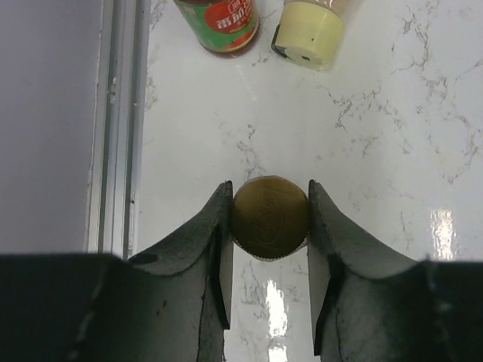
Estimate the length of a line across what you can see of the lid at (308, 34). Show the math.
Physical size ≈ 4.6 cm
Endpoints: (279, 24), (339, 45)
Size in the image = √((339 - 279)² + (45 - 24)²) = 64 px
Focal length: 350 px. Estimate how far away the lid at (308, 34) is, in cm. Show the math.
Depth = focal length × physical size / size in the image = 350 × 4.6 / 64 = 25.2 cm
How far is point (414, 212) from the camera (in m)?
0.27
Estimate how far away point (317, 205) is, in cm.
11.6
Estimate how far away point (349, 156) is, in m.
0.27
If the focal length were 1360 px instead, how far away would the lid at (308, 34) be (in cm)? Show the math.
Depth = focal length × physical size / size in the image = 1360 × 4.6 / 64 = 97.7 cm
